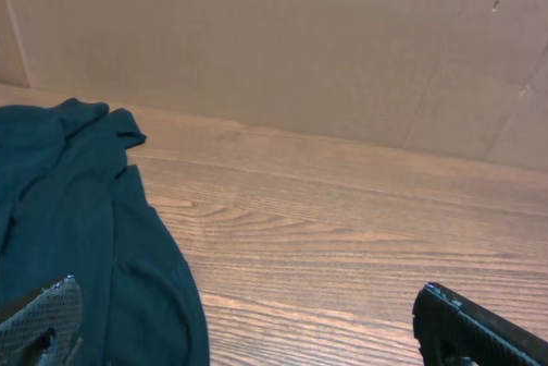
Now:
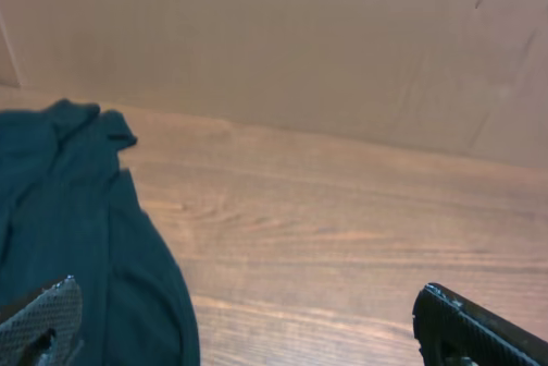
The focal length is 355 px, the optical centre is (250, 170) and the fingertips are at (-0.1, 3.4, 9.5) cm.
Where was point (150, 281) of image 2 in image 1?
[156, 276]
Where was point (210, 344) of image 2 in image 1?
[220, 345]
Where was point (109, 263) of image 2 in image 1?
[113, 257]
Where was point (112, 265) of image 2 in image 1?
[117, 259]
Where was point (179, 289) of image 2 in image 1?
[187, 285]
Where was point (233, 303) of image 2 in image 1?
[244, 302]
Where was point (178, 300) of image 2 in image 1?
[186, 296]
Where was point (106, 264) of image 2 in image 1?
[110, 257]
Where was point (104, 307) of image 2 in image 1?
[107, 301]
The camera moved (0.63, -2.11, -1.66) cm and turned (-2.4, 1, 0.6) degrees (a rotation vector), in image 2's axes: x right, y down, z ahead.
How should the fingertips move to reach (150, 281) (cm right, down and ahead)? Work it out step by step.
Match in image 1: (156, 276)
Lens distortion: small
Without the rotation = (156, 276) rotated by (2.4, -1, -0.6) degrees = (152, 261)
Shift in y = 261 - 281 = -20 px
Pixels from centre = 261 - 170 = 91 px
Depth = (focal length × move down - pixels from centre × move ahead) / shift = (355 × (-2.11) - 91 × (-1.66)) / (-20) = (-749.05 - (-151.06)) / (-20) = -597.99 / (-20) = 29.9 cm
Right of the camera = (x - centre x) × depth / focal length = (150 - 250) × 29.9 / 355 = -8.4 cm
Down from the camera = (y - centre y) × depth / focal length = (281 - 170) × 29.9 / 355 = 9.3 cm
Offset = (right, down, depth) - fingertips = (-8.4, 9.3, 29.9) - (-0.1, 3.4, 9.5) = (-8.3, 5.9, 20.4) cm
Would the fingertips close on that exact spot? no
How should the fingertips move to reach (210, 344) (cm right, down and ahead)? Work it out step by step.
Match in image 1: (220, 345)
Lens distortion: small
Without the rotation = (220, 345) rotated by (2.4, -1, -0.6) degrees = (216, 327)
Shift in y = 327 - 344 = -17 px
Pixels from centre = 327 - 170 = 157 px
Depth = (focal length × move down - pixels from centre × move ahead) / shift = (355 × (-2.11) - 157 × (-1.66)) / (-17) = (-749.05 - (-260.62)) / (-17) = -488.43 / (-17) = 28.7 cm
Right of the camera = (x - centre x) × depth / focal length = (210 - 250) × 28.7 / 355 = -3.2 cm
Down from the camera = (y - centre y) × depth / focal length = (344 - 170) × 28.7 / 355 = 14.1 cm
Offset = (right, down, depth) - fingertips = (-3.2, 14.1, 28.7) - (-0.1, 3.4, 9.5) = (-3.1, 10.7, 19.2) cm
Would the fingertips close on that exact spot? no
